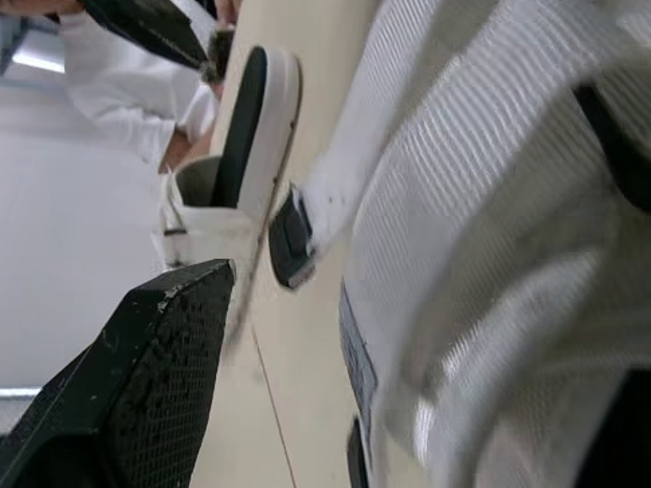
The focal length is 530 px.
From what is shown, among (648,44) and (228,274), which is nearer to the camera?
(648,44)

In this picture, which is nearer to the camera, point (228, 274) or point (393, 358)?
point (393, 358)

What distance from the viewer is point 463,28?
70 millimetres

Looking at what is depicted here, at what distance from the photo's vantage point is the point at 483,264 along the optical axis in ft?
0.20

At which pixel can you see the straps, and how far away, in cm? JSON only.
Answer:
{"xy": [540, 183], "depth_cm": 5.6}

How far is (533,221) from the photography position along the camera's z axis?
5.8 cm

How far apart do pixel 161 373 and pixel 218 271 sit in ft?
0.09

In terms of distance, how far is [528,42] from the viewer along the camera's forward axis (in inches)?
2.31

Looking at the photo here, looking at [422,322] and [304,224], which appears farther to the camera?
[304,224]

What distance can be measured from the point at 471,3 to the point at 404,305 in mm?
42

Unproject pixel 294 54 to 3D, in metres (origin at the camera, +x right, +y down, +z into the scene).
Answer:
(-0.020, -0.124, 0.345)

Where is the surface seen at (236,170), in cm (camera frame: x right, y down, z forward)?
(-5.9, -5.0, 36.4)

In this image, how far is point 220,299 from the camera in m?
0.09

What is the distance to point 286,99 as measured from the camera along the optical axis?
335 mm

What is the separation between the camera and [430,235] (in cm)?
6.1

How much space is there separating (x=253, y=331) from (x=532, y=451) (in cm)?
30.1

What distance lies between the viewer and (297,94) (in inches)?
13.15

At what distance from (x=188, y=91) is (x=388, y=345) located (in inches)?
40.76
